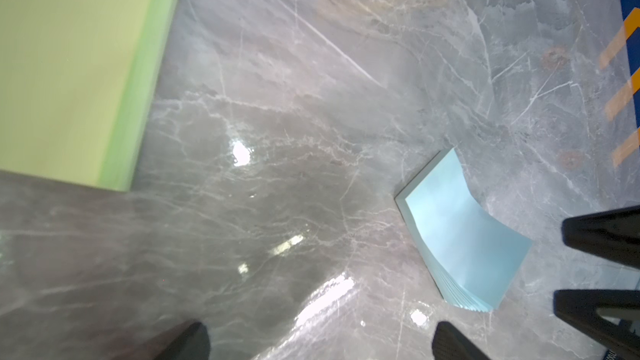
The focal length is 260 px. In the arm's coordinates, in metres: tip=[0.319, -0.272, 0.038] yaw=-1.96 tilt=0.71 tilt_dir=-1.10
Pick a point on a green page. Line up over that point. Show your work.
Green page: at (66, 28)
Where the gripper would land: (296, 311)
Gap right in the picture ≈ -0.074 m
Gap up in the picture ≈ 0.088 m
Picture right, in the arm's axes = (cos(yaw), sin(yaw)) = (cos(-1.96), sin(-1.96)) = (-0.379, -0.925)
Picture up, in the arm's axes = (-sin(yaw), cos(yaw)) = (0.925, -0.379)
Move = gap right × picture right + gap up × picture up = -0.074 × (-0.379, -0.925) + 0.088 × (0.925, -0.379) = (0.109, 0.035) m
Goal = tip + move = (0.319, -0.272) + (0.109, 0.035) = (0.428, -0.237) m
Distance to move = √(0.109² + 0.035²) = 0.114 m
Lined up before the move (within 0.02 m)? 0.114 ≥ 0.02, so no
